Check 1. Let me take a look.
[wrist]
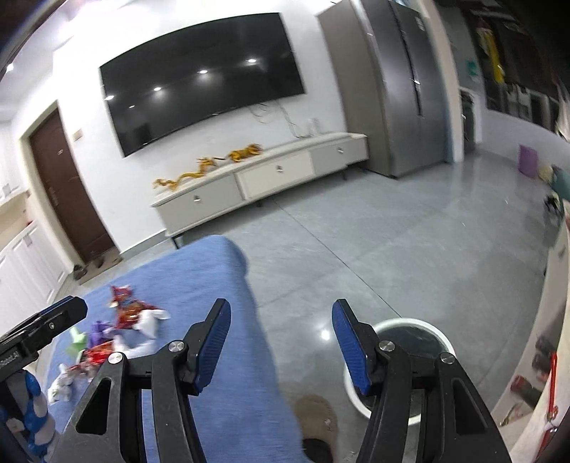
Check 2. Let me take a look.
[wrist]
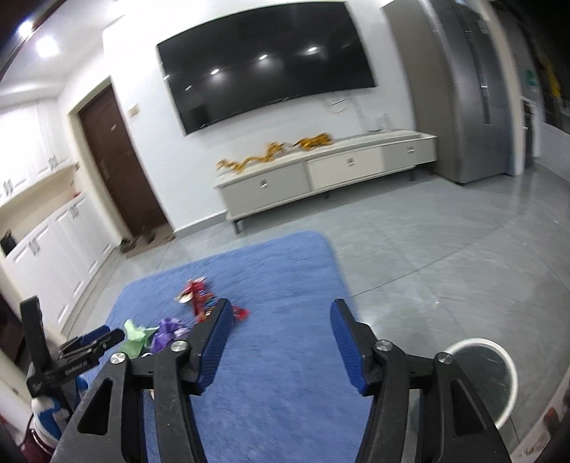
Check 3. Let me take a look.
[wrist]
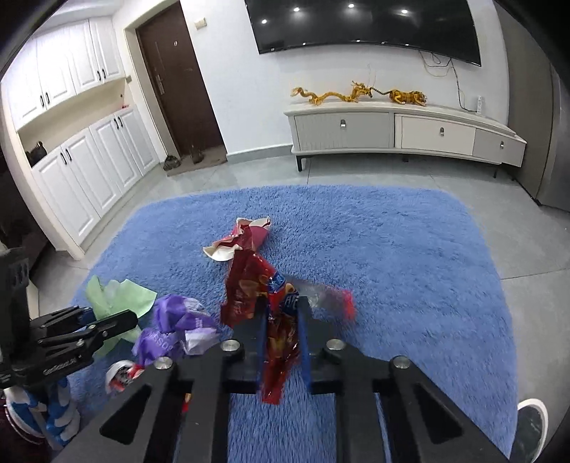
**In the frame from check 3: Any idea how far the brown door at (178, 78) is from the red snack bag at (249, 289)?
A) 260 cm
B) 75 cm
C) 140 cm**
A

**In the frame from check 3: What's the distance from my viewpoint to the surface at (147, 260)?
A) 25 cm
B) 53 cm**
A

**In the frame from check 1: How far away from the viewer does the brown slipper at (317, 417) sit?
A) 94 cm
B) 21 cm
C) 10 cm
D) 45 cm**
D

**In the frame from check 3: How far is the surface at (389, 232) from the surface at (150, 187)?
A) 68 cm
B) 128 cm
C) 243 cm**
C

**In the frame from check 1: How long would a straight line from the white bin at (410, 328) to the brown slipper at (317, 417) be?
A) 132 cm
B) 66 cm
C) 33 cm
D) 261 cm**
C

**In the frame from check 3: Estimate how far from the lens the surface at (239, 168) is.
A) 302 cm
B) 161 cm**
B

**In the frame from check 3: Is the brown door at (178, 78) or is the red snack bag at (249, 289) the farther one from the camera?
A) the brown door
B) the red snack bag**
A

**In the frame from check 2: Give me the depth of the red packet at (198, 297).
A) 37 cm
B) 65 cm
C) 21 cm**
A

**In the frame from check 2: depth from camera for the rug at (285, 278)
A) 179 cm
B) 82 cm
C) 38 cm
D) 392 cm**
C

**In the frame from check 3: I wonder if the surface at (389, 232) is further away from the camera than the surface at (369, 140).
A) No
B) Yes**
A

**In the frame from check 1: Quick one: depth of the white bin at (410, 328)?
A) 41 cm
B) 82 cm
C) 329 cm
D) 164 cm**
A

